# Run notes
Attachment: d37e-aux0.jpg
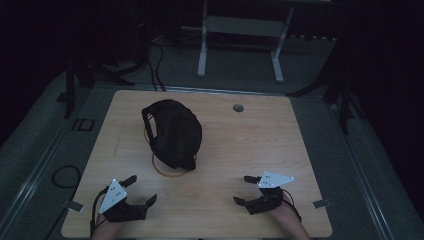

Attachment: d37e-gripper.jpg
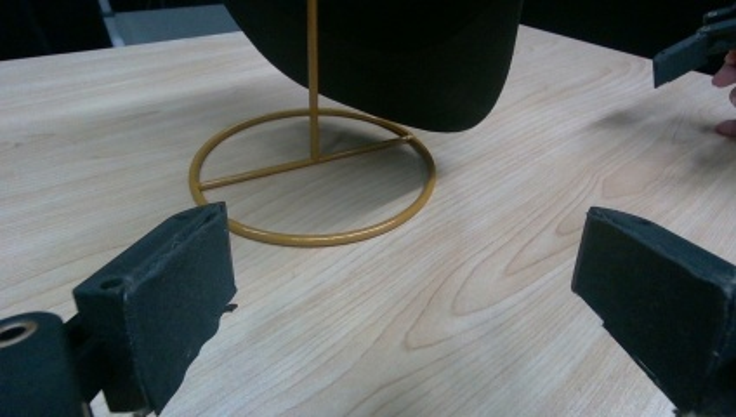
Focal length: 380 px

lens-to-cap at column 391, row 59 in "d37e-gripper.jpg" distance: 195 mm.
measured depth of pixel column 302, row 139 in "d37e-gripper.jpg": 283 mm.
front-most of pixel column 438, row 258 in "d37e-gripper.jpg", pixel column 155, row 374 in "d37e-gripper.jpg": Pixel column 155, row 374 in "d37e-gripper.jpg".
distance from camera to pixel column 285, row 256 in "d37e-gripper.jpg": 190 mm.
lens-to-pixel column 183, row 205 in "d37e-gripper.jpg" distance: 216 mm.
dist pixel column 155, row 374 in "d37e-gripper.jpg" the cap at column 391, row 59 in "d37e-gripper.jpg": 175 mm.
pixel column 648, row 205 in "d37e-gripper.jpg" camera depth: 238 mm.
